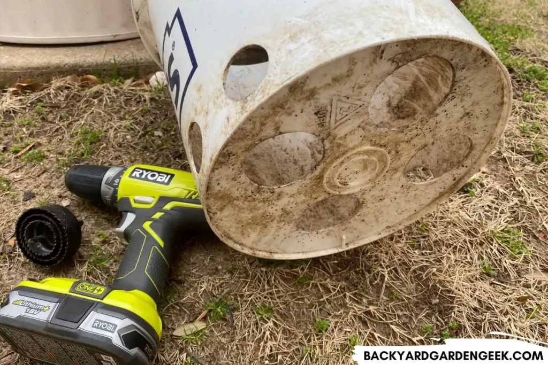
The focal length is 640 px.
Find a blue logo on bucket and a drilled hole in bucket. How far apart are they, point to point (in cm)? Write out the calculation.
Blue logo on bucket: pixel (178, 60), depth ≈ 50.7 cm
Drilled hole in bucket: pixel (411, 92), depth ≈ 53.9 cm
Offset across the image ≈ 19.2 cm
Depth offset = 53.9 - 50.7 = 3.2 cm
Total distance = √(offset across the image² + depth offset²) = √(19.2² + 3.2²) = 19.5 cm
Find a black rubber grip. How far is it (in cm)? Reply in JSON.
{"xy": [155, 245], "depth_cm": 54.9}
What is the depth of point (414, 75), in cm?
53.7
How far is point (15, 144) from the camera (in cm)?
67.9
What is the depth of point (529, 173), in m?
0.664
